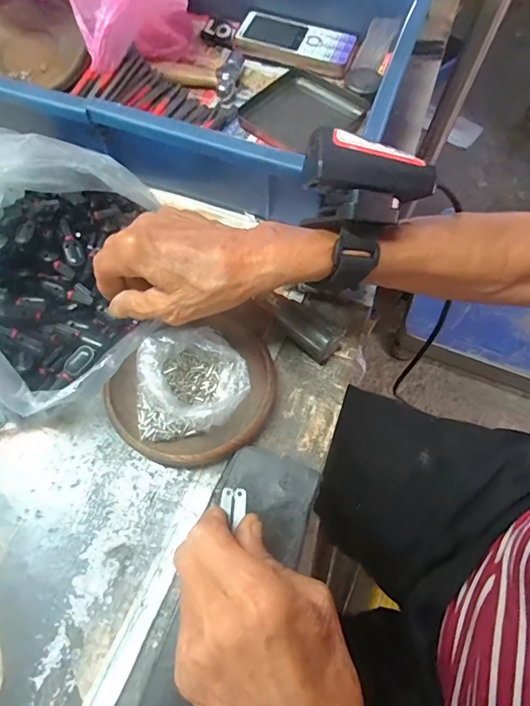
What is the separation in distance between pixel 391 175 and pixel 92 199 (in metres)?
0.231

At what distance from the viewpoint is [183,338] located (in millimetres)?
303

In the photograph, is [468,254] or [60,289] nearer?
[468,254]

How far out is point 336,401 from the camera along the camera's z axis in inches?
12.67

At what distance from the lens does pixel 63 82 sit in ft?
1.291

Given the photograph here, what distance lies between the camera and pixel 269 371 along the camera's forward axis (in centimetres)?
31.1

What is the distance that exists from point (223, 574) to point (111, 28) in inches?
16.11

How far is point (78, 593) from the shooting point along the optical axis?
10.12 inches

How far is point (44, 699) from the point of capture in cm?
23.1

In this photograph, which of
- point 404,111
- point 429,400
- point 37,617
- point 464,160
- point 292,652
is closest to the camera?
point 292,652

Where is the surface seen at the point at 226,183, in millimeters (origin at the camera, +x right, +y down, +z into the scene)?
(-33, -138, 368)

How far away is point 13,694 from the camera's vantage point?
23.1 cm

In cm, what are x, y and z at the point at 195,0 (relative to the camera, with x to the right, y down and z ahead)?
(-7.8, -38.8, 50.2)

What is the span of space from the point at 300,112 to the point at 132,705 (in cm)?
48.7

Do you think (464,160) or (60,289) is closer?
(60,289)

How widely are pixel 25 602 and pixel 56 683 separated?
4.8 cm

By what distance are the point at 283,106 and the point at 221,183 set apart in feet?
0.468

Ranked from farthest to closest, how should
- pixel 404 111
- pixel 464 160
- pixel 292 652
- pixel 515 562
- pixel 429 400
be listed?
pixel 464 160 > pixel 429 400 > pixel 404 111 > pixel 515 562 > pixel 292 652

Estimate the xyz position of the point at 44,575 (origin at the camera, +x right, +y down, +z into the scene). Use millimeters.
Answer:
(-135, 135, 259)

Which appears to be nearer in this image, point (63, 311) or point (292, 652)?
point (292, 652)

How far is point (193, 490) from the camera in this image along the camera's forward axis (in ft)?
0.935

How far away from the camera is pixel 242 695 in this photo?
174mm

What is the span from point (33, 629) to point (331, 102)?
49.6 centimetres
